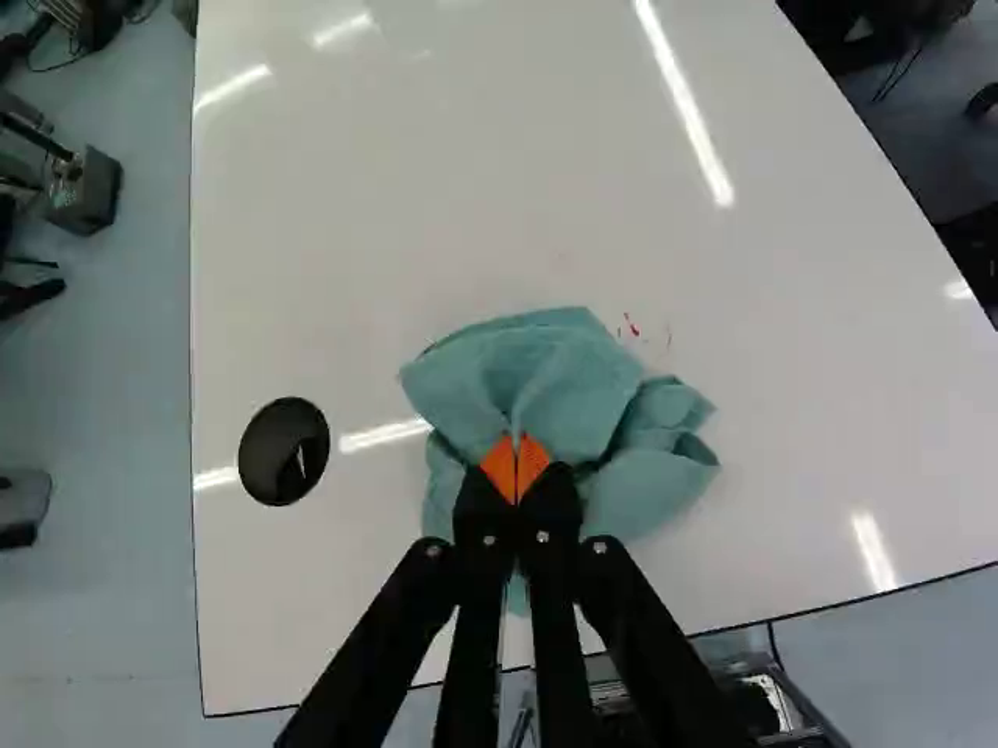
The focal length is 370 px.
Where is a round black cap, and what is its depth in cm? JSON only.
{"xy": [283, 452], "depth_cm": 29.8}
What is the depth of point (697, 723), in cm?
7.8
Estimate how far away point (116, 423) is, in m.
1.362
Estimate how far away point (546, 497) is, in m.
0.144
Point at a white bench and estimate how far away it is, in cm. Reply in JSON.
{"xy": [375, 203], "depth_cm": 33.5}
